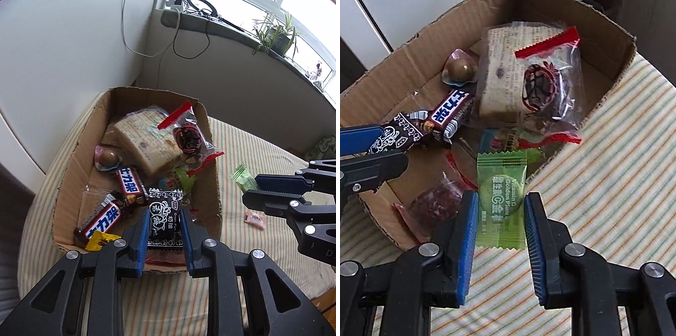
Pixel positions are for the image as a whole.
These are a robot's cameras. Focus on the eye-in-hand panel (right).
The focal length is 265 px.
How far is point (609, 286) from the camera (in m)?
0.059
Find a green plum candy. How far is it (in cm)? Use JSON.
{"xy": [501, 201], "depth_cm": 12.1}
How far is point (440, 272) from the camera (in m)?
0.072
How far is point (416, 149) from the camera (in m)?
0.246
